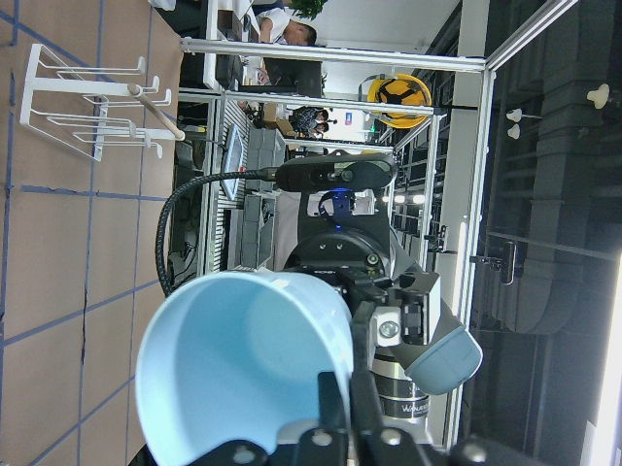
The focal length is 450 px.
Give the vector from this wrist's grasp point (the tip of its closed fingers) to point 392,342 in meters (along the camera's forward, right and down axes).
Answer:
(0.055, 0.025, -0.006)

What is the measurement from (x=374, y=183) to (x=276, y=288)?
0.588 feet

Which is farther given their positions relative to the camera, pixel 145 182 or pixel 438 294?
pixel 145 182

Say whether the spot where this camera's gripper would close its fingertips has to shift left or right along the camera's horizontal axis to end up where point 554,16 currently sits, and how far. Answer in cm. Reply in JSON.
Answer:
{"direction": "right", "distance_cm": 48.1}

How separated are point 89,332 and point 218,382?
87.6 cm

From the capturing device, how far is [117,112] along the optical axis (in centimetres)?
97.2

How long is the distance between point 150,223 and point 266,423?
3.654ft

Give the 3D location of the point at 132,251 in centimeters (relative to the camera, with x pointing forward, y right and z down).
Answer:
(112.4, -45.6, 4.8)

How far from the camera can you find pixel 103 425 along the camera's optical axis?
104.6 cm

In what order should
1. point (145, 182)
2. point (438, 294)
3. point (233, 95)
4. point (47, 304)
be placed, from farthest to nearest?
point (233, 95), point (145, 182), point (47, 304), point (438, 294)

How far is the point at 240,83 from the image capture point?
2273 millimetres

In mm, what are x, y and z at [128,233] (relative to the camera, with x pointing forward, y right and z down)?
(1095, -454, 2)

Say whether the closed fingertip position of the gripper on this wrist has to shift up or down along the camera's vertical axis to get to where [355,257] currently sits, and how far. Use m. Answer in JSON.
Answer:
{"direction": "up", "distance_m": 0.042}

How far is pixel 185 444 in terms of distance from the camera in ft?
0.567

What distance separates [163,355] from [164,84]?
3.937 feet

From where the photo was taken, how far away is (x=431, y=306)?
23.6cm

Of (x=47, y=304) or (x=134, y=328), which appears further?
(x=134, y=328)

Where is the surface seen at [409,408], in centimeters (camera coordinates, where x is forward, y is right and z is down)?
(50.6, 10.7, 19.8)

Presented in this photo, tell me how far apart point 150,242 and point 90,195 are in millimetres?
347

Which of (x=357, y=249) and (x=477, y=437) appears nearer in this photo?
(x=477, y=437)

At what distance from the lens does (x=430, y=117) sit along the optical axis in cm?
196.4

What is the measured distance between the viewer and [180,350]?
0.601 feet

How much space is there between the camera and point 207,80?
1881 mm

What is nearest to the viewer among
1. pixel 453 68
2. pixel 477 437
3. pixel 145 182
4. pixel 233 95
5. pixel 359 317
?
pixel 477 437

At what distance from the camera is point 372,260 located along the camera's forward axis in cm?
29.8

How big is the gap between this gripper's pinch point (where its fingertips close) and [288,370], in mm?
65

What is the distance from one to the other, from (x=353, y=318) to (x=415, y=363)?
0.782 ft
